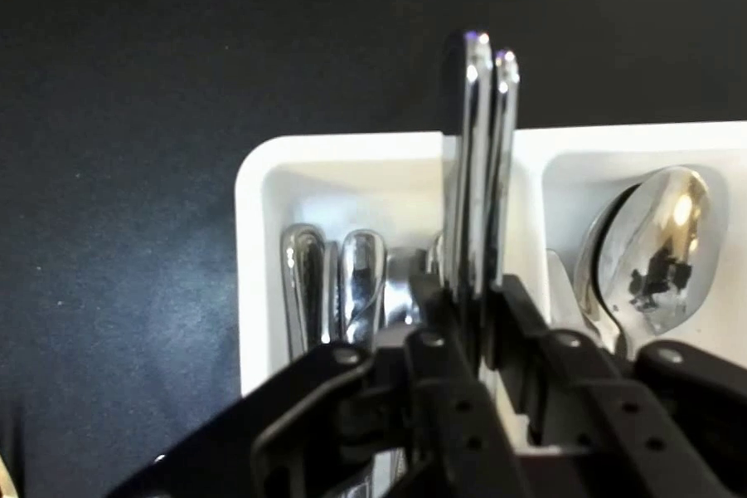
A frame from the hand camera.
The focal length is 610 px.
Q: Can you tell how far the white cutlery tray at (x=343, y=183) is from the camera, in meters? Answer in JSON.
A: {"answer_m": 0.224}
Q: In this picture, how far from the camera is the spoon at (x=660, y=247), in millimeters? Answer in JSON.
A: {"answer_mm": 211}
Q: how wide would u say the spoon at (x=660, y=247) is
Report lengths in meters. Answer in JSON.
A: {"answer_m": 0.056}
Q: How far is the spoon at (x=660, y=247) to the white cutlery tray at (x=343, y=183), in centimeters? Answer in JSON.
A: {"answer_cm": 11.4}
